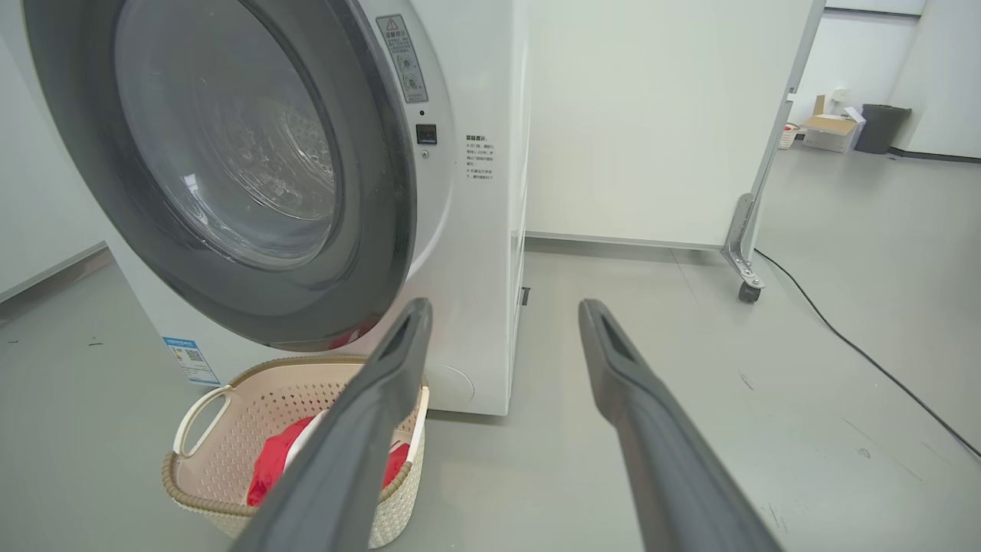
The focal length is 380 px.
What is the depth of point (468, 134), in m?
0.356
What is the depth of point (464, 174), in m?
0.376
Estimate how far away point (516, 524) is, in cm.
46.2
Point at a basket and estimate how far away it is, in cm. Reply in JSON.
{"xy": [291, 388], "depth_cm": 53.5}
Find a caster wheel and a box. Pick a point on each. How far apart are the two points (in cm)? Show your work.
Caster wheel: pixel (747, 292), depth ≈ 86.7 cm
Box: pixel (832, 133), depth ≈ 214.8 cm
Difference in the image plane ≈ 170.8 cm
Depth difference = 214.8 - 86.7 = 128.1 cm
Distance = √(difference in the image plane² + depth difference²) = √(170.8² + 128.1²) = 213.5 cm
